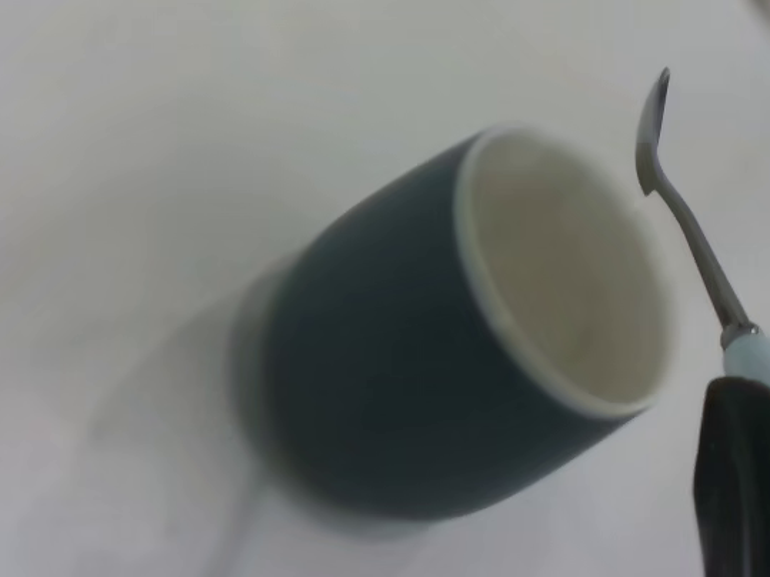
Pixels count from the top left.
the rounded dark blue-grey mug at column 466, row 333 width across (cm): 11.8
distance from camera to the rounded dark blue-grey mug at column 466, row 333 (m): 0.204
